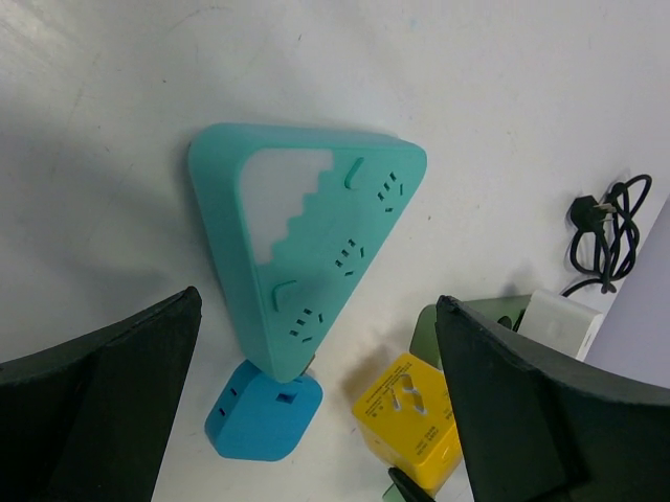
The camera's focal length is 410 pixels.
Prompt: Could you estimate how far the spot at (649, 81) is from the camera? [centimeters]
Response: ~50.6 centimeters

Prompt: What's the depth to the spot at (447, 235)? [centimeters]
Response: ~32.8 centimeters

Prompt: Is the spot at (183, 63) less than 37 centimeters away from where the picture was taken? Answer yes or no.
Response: yes

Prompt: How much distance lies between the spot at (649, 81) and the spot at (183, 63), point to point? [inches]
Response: ~23.0 inches

